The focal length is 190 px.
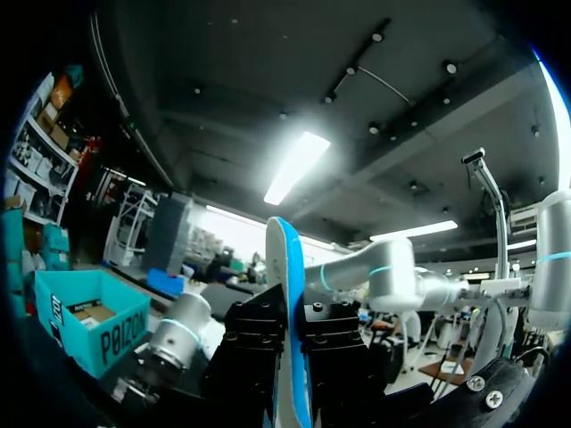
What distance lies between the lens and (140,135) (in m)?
2.24

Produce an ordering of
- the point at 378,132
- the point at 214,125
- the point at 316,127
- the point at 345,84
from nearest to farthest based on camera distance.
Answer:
the point at 345,84 → the point at 378,132 → the point at 316,127 → the point at 214,125

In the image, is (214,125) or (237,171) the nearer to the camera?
(214,125)

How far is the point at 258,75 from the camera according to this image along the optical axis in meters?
1.55

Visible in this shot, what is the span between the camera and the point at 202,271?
4.04 metres

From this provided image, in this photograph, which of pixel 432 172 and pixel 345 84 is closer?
pixel 345 84

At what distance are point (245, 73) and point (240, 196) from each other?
361.3cm

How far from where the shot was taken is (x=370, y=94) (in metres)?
1.45

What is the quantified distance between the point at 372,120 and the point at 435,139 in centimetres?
74.5

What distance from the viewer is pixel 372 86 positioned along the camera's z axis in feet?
4.45

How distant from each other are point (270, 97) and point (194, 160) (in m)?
2.50

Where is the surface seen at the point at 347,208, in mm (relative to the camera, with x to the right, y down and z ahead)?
(1187, -229, 3856)

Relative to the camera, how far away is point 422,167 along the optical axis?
204.7 centimetres

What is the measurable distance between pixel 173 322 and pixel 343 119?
7.391ft

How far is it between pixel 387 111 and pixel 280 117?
1273mm

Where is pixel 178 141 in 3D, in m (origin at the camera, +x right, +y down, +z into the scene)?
(-2.253, -1.562, 3.064)

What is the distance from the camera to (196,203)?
5.34m

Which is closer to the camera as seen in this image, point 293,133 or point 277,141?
point 293,133

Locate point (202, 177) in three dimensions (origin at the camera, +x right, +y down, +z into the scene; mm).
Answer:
(-2195, -1027, 4259)

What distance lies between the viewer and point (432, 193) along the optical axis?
2446 millimetres

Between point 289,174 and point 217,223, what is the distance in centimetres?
336.1

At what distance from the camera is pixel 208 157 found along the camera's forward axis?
3.33m

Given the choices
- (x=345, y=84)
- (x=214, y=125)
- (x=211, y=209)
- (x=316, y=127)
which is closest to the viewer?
(x=345, y=84)
